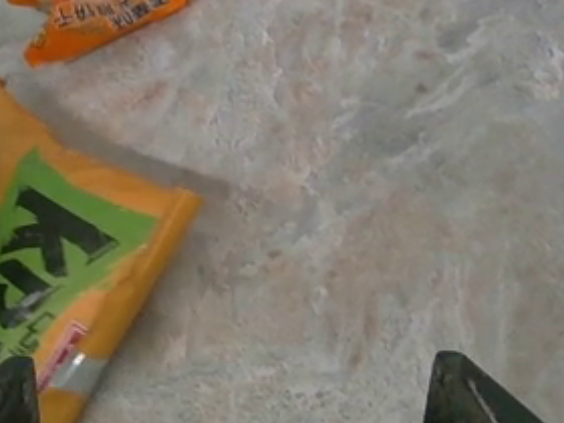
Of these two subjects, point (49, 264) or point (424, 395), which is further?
point (49, 264)

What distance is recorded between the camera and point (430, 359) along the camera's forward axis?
287 mm

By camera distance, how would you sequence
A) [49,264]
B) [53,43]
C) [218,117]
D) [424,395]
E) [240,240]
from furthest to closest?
[53,43], [218,117], [240,240], [49,264], [424,395]

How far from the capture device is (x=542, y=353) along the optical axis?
0.276 m

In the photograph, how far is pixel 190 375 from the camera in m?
0.315

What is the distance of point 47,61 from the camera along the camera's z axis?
411 mm

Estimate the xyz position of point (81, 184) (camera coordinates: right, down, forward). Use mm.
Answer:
(-82, -11, 319)

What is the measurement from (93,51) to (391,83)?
6.71 inches

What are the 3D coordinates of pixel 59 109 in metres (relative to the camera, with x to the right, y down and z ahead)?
(-0.118, -0.054, 0.407)

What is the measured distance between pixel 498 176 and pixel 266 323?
105mm

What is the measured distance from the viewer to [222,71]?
380 mm

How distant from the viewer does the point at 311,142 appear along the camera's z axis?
344 mm

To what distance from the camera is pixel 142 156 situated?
373 mm

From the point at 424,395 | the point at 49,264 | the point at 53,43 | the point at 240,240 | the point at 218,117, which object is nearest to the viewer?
the point at 424,395

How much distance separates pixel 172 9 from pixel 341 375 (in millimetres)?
212

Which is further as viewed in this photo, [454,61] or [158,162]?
[158,162]

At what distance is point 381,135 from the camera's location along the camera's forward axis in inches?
13.15

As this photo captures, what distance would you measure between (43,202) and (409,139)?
153 mm

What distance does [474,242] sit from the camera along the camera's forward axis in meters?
0.300

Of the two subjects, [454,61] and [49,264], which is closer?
[49,264]

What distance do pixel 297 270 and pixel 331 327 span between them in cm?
2.8

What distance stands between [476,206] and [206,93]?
5.55 inches

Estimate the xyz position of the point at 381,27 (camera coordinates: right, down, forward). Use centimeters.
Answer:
(4.5, -8.5, 35.9)
